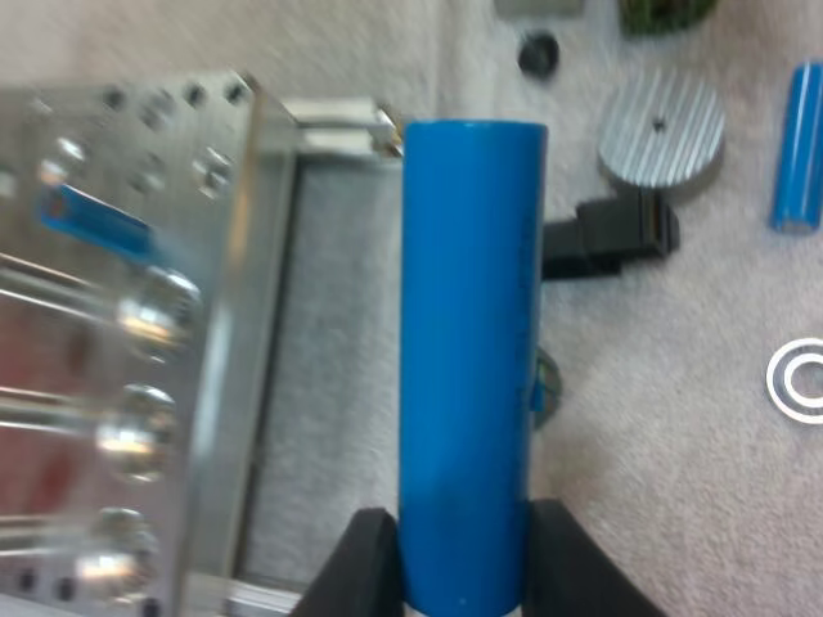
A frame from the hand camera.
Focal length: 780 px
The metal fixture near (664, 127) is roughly 4.8 cm across.
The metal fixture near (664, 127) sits 31.0 cm from the camera.
